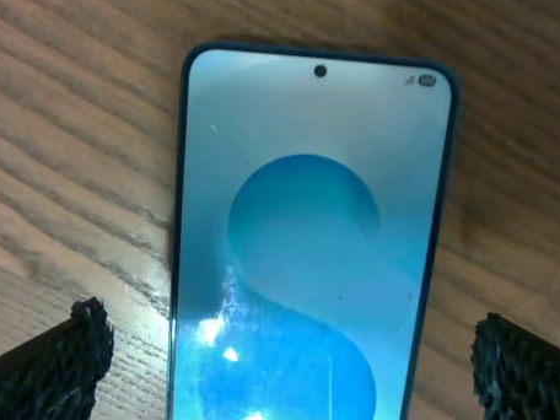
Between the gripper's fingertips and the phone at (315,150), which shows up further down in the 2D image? the gripper's fingertips
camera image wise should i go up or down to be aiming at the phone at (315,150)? up
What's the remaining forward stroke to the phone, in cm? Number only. 3.3
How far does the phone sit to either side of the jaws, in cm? right 0.7
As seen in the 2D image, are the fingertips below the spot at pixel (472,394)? no
